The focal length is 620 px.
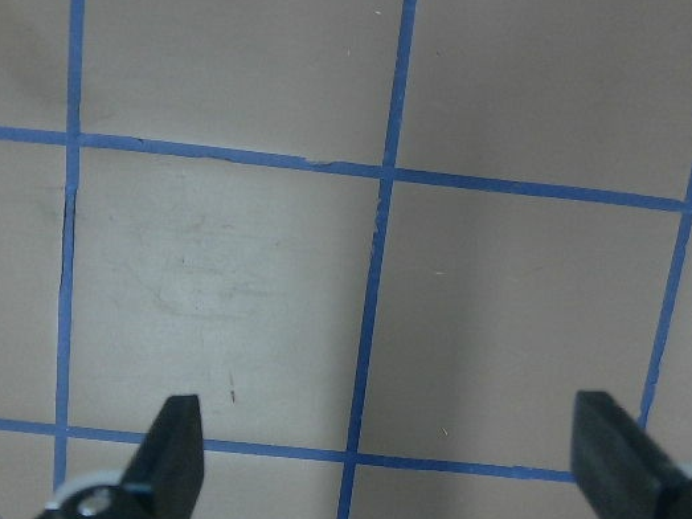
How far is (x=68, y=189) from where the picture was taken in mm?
470

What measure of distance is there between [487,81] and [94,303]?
0.349 m

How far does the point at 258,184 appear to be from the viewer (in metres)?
0.474

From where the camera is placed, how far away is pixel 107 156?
46.7cm

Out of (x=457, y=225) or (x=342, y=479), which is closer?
(x=457, y=225)

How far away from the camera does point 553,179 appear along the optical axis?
1.573ft

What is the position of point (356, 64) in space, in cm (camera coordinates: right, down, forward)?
(0.8, -14.5, 45.9)

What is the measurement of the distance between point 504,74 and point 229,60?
0.205 m

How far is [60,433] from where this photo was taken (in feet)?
1.661

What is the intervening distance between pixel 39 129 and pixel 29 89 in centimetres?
2.9

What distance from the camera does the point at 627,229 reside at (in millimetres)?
489

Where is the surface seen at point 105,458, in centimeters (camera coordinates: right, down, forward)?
(-19.9, 16.5, 51.1)

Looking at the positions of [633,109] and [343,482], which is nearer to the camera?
[633,109]

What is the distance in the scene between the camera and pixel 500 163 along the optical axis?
0.476 metres

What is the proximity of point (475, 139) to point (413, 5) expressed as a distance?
0.108m

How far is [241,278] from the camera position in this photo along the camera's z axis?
48.7 centimetres

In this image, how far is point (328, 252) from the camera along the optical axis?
485 mm

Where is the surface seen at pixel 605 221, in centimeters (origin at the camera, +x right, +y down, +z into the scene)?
(20.3, -3.0, 48.7)

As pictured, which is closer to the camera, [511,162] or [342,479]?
[511,162]

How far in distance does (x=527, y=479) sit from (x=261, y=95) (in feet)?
1.256

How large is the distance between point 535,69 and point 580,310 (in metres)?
0.193
